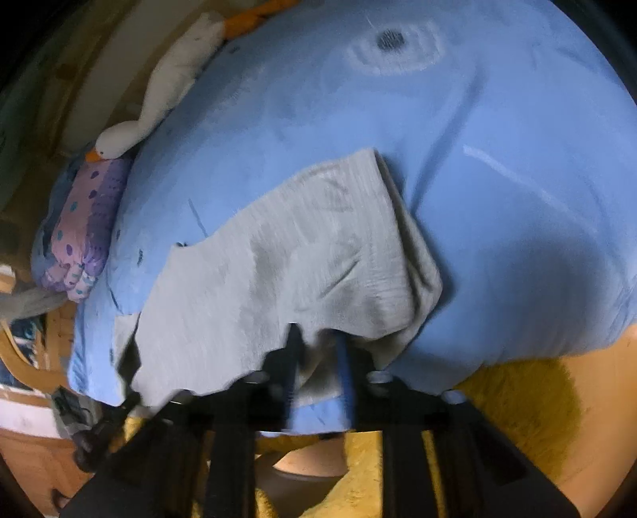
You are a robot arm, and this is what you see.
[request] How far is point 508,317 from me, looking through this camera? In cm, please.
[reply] Somewhere near 10.5 centimetres.
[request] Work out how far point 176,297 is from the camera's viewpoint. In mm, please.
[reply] Point 176,297 sits about 270 millimetres away.
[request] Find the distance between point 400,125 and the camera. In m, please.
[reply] 0.170 metres.
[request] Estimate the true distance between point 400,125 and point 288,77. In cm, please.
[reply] My estimate is 21.9 centimetres.
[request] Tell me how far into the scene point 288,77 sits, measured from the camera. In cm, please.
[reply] Looks like 27.5 centimetres.
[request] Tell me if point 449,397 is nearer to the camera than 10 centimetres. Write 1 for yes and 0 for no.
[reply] 1
